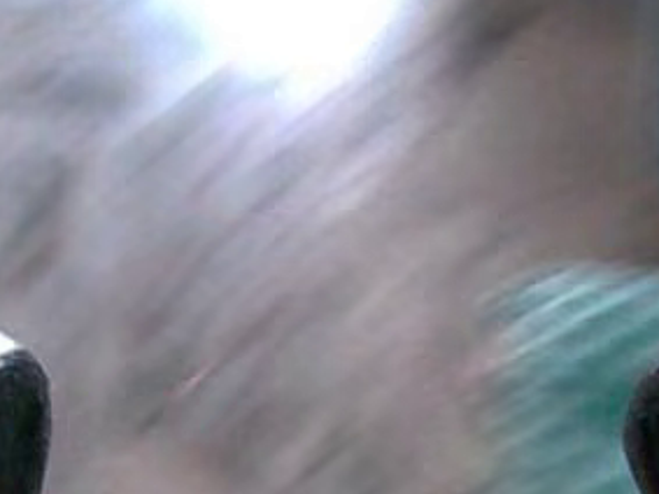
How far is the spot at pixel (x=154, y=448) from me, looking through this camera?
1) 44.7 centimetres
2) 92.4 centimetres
2
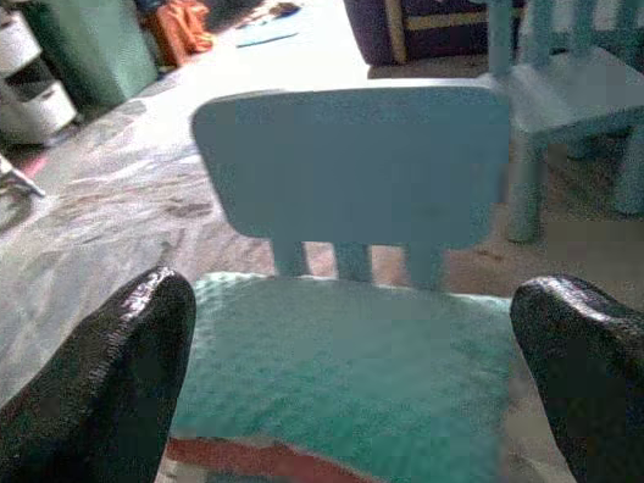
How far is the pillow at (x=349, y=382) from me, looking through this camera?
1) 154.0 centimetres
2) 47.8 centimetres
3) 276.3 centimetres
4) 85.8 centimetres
2
